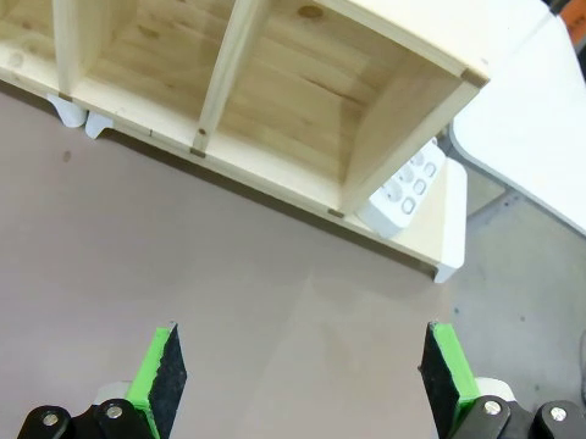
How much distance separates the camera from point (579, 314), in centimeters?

~204.4 centimeters

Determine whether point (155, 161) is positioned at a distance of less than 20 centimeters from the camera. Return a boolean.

false

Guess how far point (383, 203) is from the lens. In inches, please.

~21.9 inches

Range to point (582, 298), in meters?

~2.106 meters

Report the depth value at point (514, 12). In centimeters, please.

~128.8 centimeters

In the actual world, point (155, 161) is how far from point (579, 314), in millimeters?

~2374 millimeters

